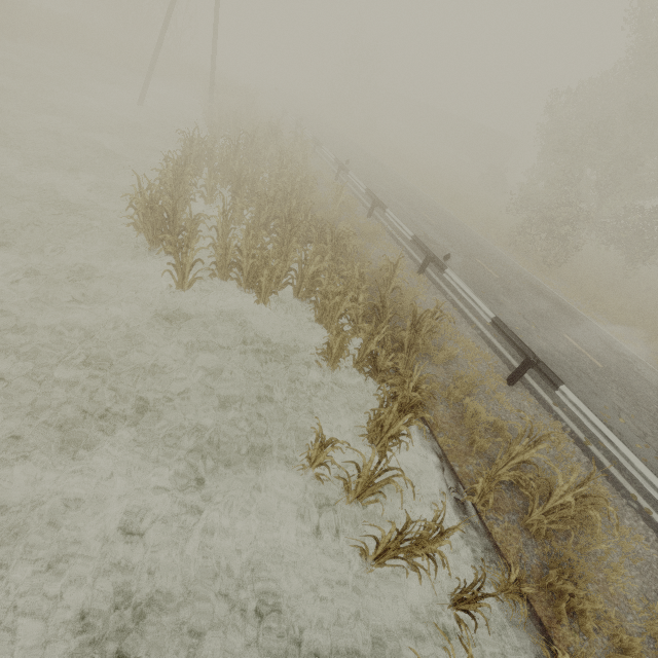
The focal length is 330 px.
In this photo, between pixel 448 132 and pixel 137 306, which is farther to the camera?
pixel 448 132

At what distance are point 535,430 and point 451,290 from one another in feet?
18.1

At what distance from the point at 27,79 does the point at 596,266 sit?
34.0m

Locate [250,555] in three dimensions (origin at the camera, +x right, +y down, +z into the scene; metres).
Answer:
(-1.06, 3.05, 4.43)

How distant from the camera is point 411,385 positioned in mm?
5816

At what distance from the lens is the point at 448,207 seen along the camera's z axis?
22.7 metres

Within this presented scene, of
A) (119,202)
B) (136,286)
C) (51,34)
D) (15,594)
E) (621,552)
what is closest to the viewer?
(15,594)

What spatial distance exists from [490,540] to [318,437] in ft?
10.8

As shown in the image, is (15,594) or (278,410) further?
(278,410)

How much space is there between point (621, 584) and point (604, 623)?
98 cm

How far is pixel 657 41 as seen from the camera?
16.0 m

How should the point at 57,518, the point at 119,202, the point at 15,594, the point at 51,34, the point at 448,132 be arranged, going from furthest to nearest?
the point at 448,132 → the point at 51,34 → the point at 119,202 → the point at 57,518 → the point at 15,594

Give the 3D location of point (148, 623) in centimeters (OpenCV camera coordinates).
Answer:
(-201, 328, 366)

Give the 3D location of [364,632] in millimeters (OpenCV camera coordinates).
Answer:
(451, 3863, 4184)

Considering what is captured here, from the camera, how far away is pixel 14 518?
13.1 feet

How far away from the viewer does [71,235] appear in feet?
27.4

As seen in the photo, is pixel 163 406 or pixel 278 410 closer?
pixel 163 406

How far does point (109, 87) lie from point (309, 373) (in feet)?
80.4

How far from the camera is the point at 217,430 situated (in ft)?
18.5

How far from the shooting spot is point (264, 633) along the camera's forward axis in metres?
3.89

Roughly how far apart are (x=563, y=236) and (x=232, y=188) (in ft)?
57.9

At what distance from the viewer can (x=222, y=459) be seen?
5.30 m

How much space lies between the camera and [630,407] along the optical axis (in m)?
8.91
